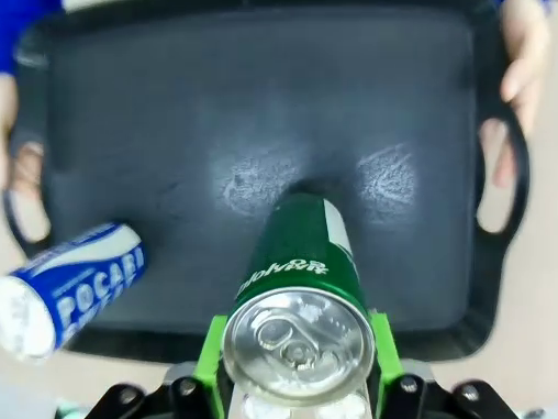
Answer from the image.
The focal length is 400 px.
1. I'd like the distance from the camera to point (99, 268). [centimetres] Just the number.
24.2
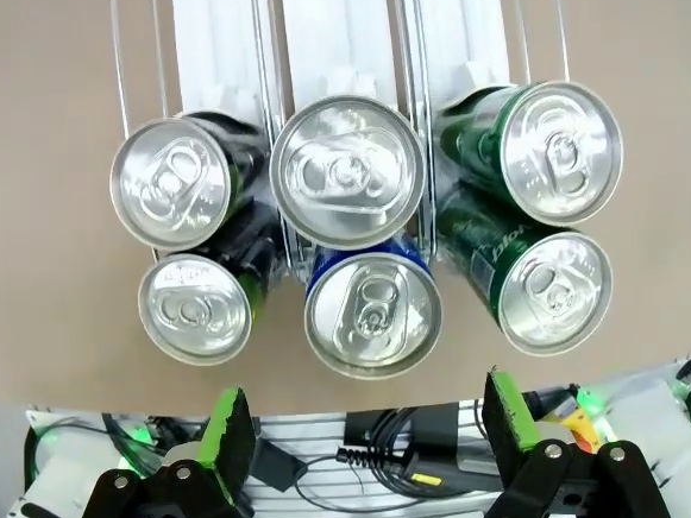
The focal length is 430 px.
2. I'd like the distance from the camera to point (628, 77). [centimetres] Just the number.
25.2
